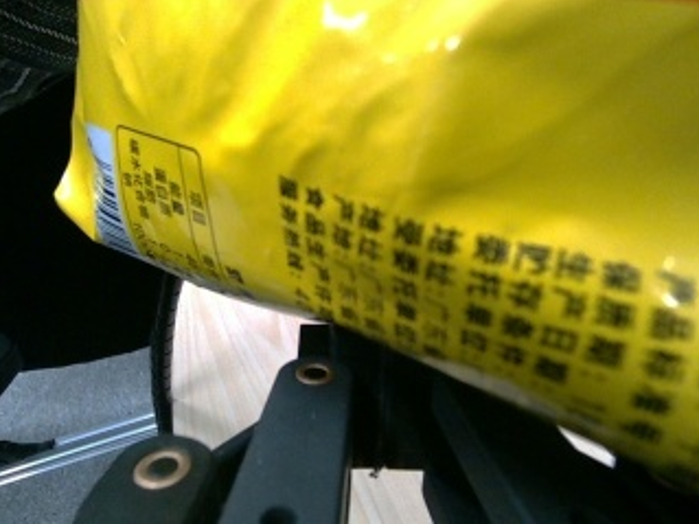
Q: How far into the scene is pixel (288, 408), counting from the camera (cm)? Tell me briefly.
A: Depth: 6.6 centimeters.
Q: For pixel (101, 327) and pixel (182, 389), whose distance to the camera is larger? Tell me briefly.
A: Pixel (101, 327) sits farther back.
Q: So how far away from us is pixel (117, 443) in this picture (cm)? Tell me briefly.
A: Pixel (117, 443) sits about 107.3 centimeters away.
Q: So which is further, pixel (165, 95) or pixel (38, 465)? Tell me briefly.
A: I think pixel (38, 465).
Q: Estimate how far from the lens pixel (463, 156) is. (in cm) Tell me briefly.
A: The camera is 4.9 centimeters from pixel (463, 156).
